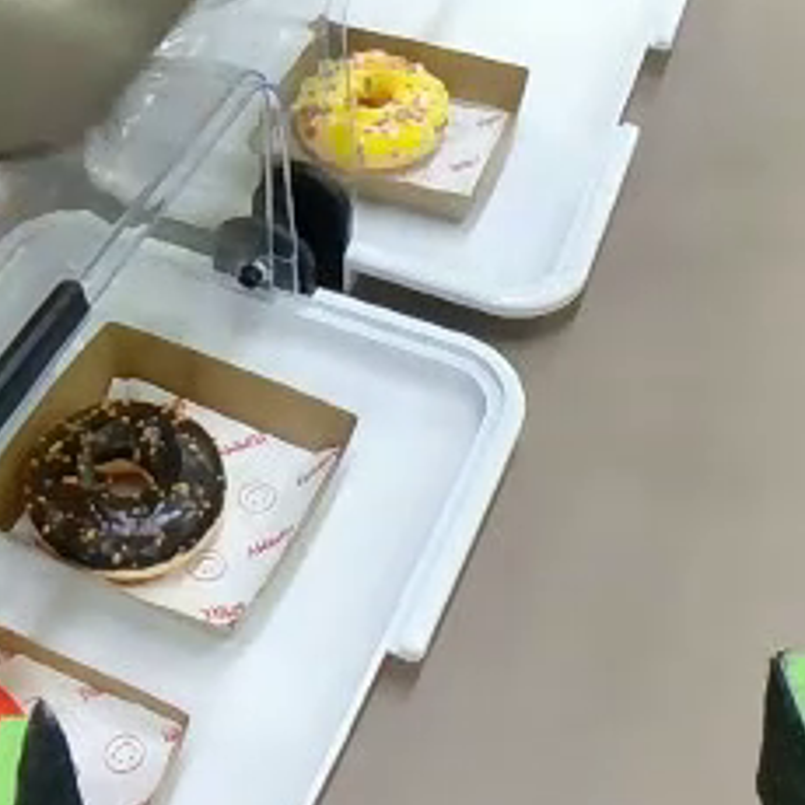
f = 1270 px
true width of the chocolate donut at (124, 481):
93 millimetres
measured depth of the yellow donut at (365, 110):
753 millimetres
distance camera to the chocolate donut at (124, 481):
580 millimetres
